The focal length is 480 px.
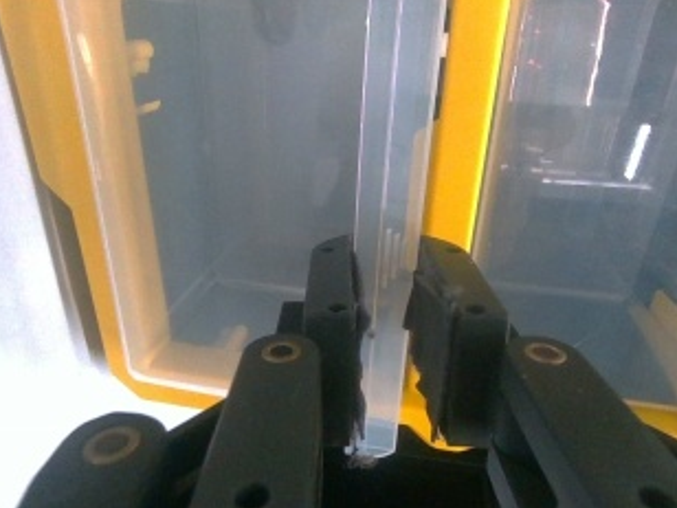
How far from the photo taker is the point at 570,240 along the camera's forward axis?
0.596 feet

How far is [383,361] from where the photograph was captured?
0.101 m

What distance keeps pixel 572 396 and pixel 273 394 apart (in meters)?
0.038

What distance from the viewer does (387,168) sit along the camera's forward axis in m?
0.090

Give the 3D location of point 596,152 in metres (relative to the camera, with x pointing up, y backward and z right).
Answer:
(0.036, -0.167, 0.091)

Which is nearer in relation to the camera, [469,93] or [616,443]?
[616,443]

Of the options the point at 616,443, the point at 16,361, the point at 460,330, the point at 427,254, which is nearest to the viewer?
the point at 616,443

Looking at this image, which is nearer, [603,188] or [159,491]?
[159,491]

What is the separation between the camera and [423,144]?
8.9cm

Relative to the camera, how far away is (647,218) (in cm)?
17.4

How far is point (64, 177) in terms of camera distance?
0.112m

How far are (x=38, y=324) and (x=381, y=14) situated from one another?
119 mm

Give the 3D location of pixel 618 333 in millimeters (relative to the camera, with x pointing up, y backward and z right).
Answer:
(-30, -182, 107)

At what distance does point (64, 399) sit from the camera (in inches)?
5.99

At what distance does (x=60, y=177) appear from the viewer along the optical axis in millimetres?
112

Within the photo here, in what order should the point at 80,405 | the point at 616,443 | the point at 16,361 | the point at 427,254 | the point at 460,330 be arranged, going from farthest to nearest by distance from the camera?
the point at 80,405 > the point at 16,361 > the point at 427,254 > the point at 460,330 > the point at 616,443

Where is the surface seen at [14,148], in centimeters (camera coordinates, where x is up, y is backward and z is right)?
(2.4, -10.7, -7.3)

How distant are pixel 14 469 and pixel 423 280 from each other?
12.2cm

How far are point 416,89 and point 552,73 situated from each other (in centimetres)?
10.1

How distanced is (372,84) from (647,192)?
13.5 cm

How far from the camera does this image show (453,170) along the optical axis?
0.111m

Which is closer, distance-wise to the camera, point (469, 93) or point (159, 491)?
point (159, 491)

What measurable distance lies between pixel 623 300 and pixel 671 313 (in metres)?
0.017
